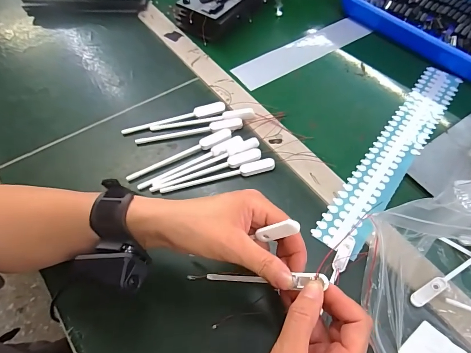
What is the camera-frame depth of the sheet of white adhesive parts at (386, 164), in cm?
43.7
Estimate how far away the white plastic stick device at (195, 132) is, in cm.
42.5
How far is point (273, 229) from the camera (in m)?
0.259
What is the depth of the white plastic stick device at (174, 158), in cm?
40.8
